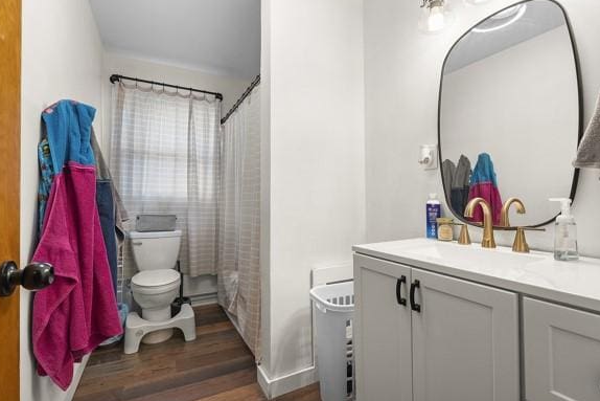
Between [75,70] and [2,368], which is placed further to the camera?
[75,70]

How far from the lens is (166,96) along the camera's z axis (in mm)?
2676

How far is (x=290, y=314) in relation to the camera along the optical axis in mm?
1498

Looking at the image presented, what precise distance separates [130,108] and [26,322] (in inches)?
86.9

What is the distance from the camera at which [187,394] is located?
146 centimetres

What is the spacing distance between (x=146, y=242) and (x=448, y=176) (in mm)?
2370

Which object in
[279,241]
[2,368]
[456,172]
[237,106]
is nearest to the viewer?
[2,368]

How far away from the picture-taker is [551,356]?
0.54 meters

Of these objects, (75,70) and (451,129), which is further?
(75,70)

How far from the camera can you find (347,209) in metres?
1.70

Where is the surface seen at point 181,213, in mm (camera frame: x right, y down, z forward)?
(-1249, 133, 2708)

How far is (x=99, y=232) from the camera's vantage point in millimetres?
1182

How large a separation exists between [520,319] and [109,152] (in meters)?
3.05

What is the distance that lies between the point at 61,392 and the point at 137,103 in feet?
7.67

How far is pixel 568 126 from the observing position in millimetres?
892

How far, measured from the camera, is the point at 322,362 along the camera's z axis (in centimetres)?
133

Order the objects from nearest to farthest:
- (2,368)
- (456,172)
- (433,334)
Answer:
1. (2,368)
2. (433,334)
3. (456,172)

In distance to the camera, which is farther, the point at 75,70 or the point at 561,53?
the point at 75,70

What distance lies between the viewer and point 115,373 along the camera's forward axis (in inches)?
65.0

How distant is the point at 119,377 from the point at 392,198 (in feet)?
6.63

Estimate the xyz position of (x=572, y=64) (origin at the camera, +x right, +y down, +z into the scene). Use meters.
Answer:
(0.91, -0.46, 0.88)

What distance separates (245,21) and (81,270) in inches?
83.6

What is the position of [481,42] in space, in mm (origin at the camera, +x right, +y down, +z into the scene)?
(773, -674, 1120)
